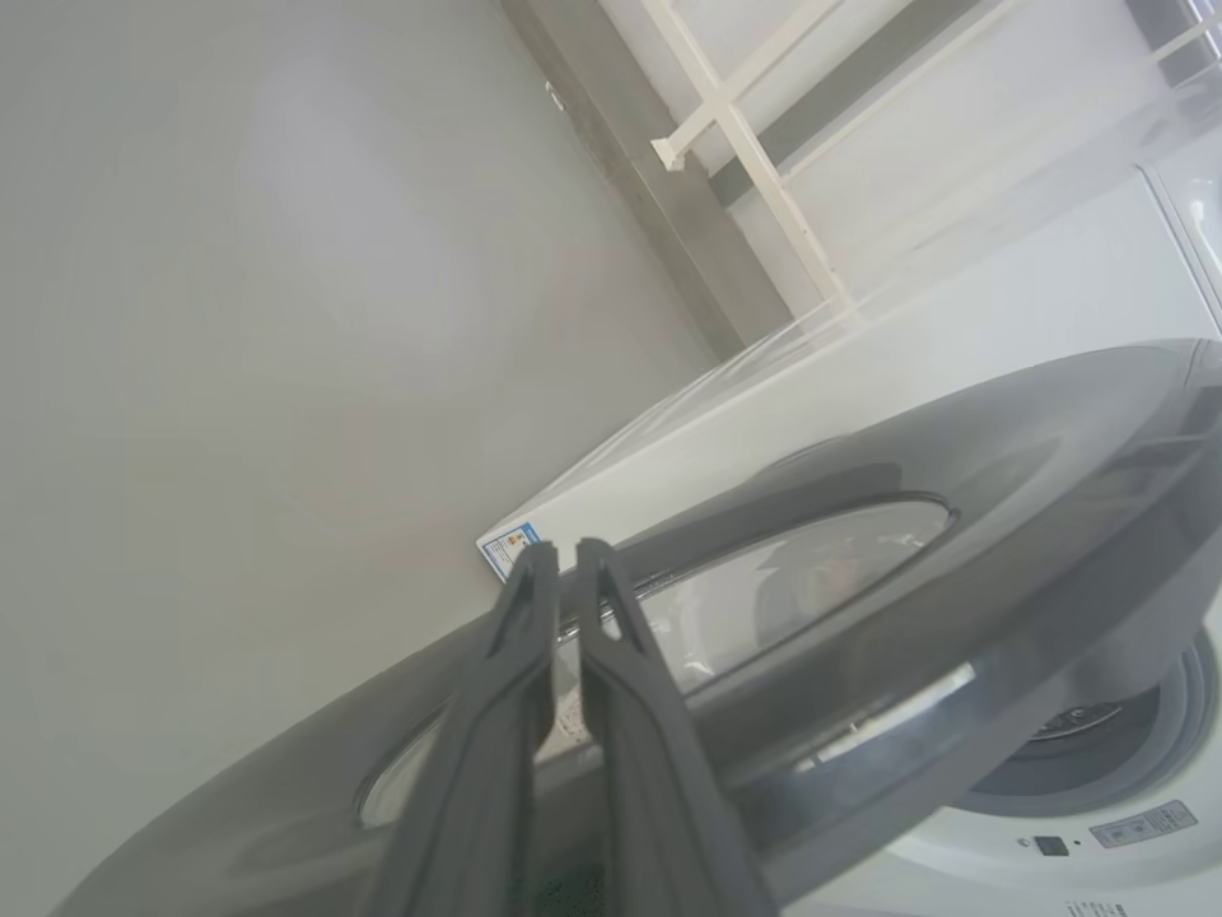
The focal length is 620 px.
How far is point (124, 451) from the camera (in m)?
0.60
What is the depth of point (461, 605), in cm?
80.1
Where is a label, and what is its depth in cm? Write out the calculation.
Position in the image: (1171, 817)
Edge pixels: (1098, 840), (1189, 811)
Apparent size = sqrt((1189 - 1098)**2 + (840 - 811)**2) = 96 px
Actual size ~ 6.9 cm
Depth = focal length * actual size / apparent size = 620 * 6.9 / 96 = 44.6 cm
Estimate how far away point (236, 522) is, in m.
0.65
